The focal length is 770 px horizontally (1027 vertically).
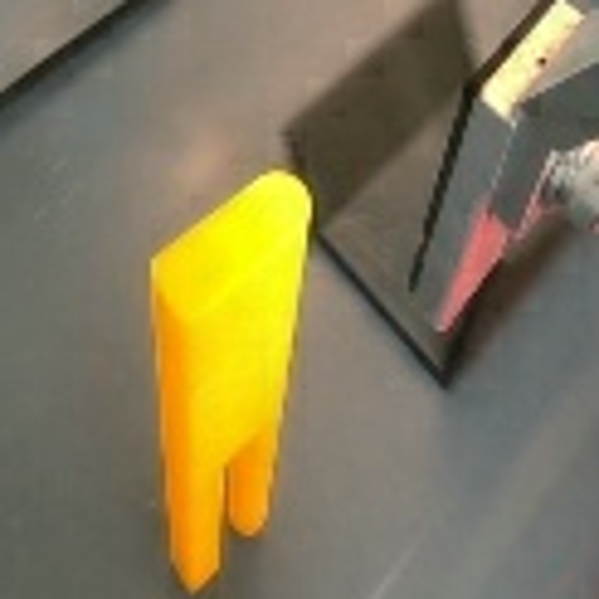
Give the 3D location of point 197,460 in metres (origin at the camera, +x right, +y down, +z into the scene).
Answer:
(-0.029, 0.033, 0.213)

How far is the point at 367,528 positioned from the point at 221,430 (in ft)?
0.378

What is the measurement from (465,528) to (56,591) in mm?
160

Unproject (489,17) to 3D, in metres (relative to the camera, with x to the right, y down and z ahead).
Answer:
(0.106, -0.120, 0.436)

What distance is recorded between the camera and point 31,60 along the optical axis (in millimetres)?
373

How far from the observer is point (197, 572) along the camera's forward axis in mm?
278

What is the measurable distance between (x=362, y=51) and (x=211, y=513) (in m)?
0.236

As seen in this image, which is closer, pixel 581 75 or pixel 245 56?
pixel 581 75

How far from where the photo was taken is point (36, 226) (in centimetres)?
34.8

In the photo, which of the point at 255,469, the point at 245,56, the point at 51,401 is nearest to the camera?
the point at 255,469

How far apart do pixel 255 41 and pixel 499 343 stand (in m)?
0.175

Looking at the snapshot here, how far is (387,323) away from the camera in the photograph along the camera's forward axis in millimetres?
347

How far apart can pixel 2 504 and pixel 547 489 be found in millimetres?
219

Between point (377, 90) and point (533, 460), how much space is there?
5.61 inches

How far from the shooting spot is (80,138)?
37.1cm

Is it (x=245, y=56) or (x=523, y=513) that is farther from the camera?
(x=245, y=56)

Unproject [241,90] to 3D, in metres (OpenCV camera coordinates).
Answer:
(-0.031, -0.082, 0.395)

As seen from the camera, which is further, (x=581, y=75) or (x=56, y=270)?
(x=56, y=270)

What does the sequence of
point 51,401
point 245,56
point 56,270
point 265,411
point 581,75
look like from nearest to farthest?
point 581,75 → point 265,411 → point 51,401 → point 56,270 → point 245,56

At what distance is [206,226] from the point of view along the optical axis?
17.3cm

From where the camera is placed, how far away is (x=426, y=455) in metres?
0.324

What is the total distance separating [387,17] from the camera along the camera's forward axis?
0.429 m

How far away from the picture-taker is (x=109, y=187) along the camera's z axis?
36.1cm
